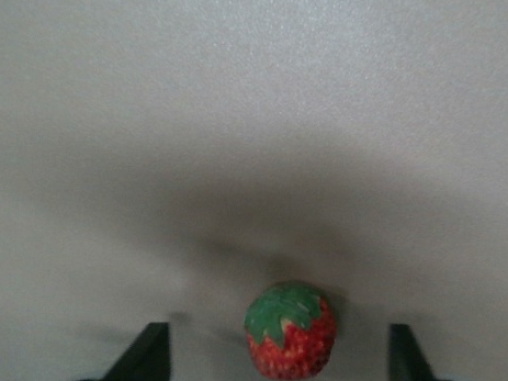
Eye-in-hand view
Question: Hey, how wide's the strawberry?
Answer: 2.9 cm

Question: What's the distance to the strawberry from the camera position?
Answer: 13.4 cm

